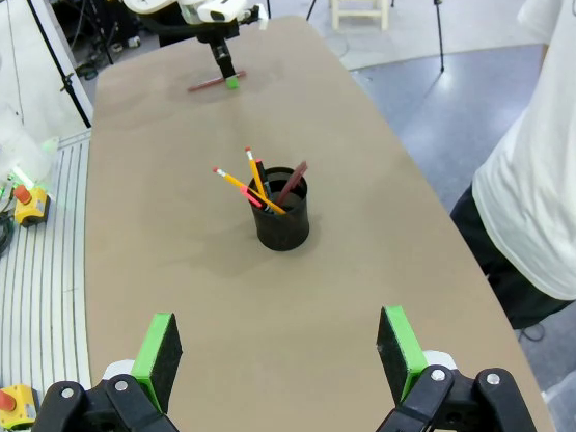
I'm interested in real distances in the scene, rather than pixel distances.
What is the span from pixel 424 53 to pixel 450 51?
0.223 metres

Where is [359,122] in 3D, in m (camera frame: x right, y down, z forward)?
(0.140, -0.182, 0.711)

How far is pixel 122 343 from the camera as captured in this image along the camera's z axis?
499 mm

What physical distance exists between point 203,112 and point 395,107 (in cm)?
162.6

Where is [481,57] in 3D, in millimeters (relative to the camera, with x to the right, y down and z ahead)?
(1440, -1166, 2378)

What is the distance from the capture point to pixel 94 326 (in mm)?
515

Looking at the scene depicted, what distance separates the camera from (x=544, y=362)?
3.860 feet

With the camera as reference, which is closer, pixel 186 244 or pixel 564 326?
pixel 186 244

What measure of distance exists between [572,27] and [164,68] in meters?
0.891

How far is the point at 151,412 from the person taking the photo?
8.5 centimetres

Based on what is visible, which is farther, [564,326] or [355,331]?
[564,326]

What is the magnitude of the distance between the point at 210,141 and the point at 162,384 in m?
0.644

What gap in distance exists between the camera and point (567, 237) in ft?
1.632

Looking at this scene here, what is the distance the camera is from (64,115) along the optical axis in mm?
1683

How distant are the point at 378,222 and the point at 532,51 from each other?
2.983m

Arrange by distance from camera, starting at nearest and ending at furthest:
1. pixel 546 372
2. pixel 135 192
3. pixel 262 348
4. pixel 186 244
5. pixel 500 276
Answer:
pixel 262 348, pixel 186 244, pixel 135 192, pixel 500 276, pixel 546 372

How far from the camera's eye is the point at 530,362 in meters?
1.188

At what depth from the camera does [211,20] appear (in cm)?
64.1

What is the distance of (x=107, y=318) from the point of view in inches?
20.55

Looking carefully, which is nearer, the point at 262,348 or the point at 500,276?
the point at 262,348

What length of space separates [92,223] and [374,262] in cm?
49.3

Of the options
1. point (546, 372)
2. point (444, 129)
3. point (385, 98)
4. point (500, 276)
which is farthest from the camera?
point (385, 98)

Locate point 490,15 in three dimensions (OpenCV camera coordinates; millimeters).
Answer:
(1882, -1838, 2781)
